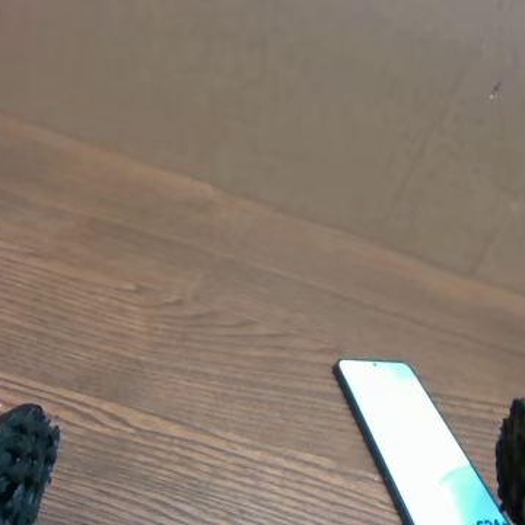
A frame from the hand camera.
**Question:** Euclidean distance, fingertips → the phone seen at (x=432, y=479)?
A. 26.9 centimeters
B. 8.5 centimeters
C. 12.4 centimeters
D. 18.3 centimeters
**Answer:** A

